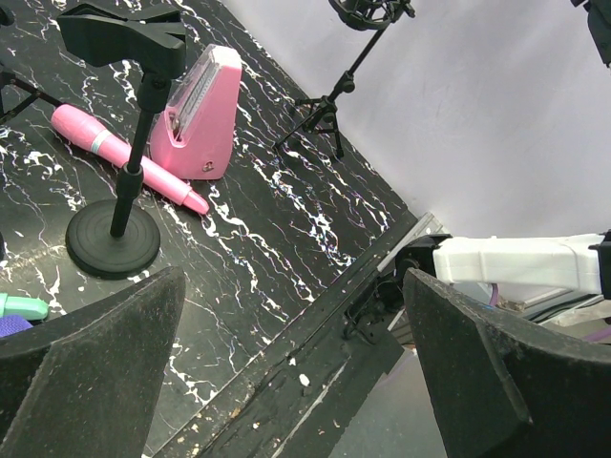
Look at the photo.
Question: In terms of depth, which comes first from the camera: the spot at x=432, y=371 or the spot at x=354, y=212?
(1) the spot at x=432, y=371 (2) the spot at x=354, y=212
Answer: 1

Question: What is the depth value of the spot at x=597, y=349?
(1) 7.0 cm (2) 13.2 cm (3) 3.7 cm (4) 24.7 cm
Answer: 1

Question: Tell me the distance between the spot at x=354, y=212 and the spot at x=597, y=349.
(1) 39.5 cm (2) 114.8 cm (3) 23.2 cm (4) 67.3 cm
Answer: 4

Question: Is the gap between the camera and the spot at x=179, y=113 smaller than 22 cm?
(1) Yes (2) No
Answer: 2

